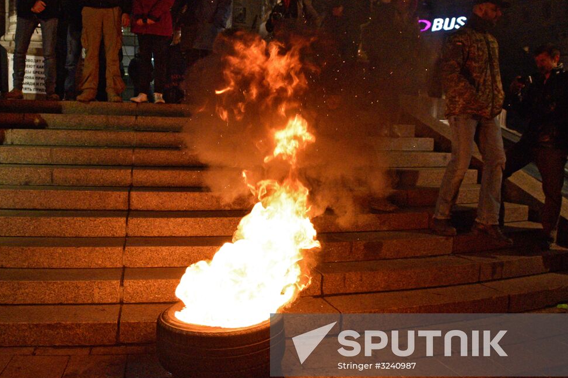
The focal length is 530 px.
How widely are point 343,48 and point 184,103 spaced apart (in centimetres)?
252

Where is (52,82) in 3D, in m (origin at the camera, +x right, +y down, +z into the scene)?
(-3.52, -1.62, 7.68)

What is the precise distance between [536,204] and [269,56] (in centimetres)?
390

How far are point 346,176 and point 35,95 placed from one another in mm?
6190

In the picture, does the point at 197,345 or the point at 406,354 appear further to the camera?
the point at 406,354

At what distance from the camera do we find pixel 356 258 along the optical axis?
5.10 meters

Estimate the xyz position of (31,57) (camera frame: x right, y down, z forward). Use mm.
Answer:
(-4780, -2484, 9512)

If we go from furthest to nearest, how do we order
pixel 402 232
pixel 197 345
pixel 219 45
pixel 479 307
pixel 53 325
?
pixel 219 45
pixel 402 232
pixel 479 307
pixel 53 325
pixel 197 345

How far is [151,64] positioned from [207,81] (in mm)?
935

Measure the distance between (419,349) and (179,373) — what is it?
1.95 meters

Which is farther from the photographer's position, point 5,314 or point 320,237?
point 320,237

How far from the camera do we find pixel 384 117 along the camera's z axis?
24.6 ft

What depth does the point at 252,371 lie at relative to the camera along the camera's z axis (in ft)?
9.92

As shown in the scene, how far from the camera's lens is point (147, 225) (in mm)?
4873

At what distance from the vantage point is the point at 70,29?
783cm

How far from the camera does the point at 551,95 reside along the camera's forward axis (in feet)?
20.0

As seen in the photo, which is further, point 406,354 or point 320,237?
point 320,237

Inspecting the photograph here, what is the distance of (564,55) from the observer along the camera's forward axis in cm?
4246

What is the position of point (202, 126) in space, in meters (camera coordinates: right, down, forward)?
(-1.08, -0.82, 6.81)

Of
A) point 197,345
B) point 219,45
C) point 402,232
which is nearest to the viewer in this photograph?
point 197,345

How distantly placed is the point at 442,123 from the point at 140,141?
491 cm

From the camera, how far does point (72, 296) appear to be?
4.04 m

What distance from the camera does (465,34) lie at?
550 centimetres
